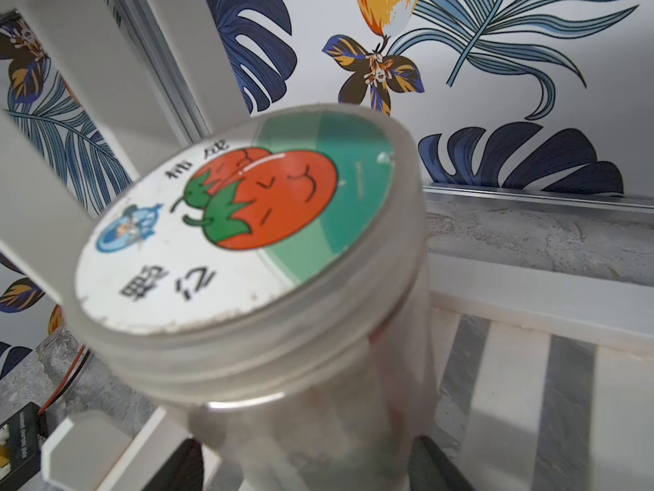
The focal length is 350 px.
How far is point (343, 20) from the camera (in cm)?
37.7
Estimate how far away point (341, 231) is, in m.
0.064
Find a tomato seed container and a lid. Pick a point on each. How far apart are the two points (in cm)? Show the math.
Tomato seed container: at (247, 303), depth ≈ 5.8 cm
Lid: at (233, 223), depth ≈ 7.4 cm
Gap in the image plane ≈ 1.5 cm
Depth gap = 7.4 − 5.8 = 1.6 cm
Total distance = √(gap in the image plane² + depth gap²) = √(1.5² + 1.6²) = 2.2 cm
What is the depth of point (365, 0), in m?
0.355
